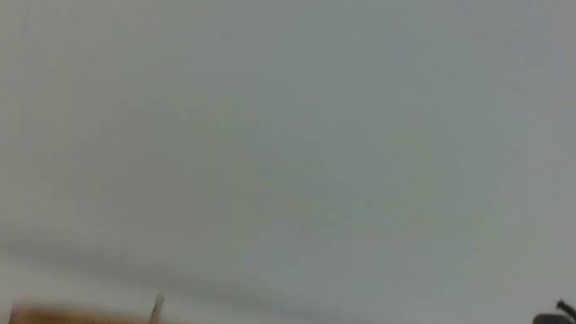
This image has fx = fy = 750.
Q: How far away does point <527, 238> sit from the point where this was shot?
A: 850 millimetres.
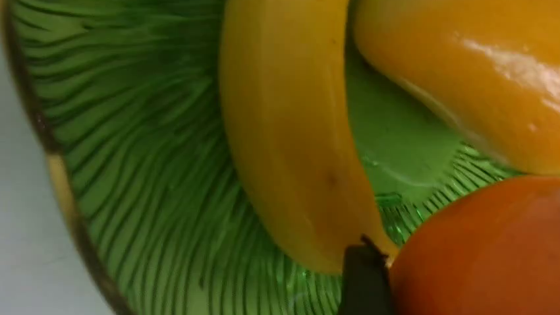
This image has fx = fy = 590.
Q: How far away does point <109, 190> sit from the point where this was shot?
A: 160 millimetres.
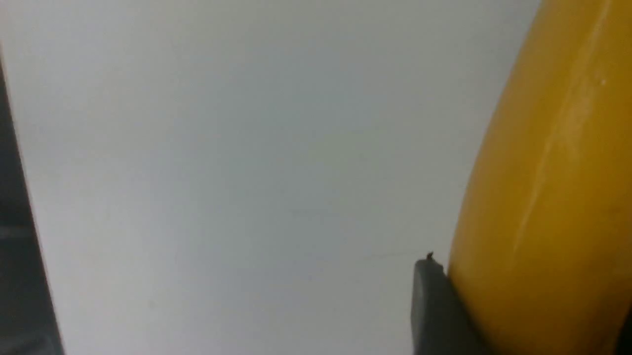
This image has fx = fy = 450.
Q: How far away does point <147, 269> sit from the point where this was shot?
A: 203 millimetres.
